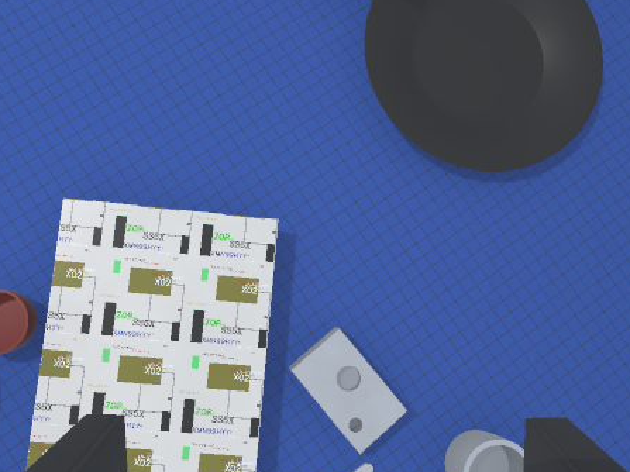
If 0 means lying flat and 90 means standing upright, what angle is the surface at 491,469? about 0°
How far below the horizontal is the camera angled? about 79°
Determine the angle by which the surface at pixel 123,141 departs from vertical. about 90°
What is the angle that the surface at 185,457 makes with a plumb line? about 90°
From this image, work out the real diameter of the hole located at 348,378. about 1.6 cm
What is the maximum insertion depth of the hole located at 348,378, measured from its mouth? about 0.7 cm
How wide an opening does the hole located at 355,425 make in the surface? about 0.9 cm
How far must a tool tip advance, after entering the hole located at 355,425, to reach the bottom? about 1.3 cm
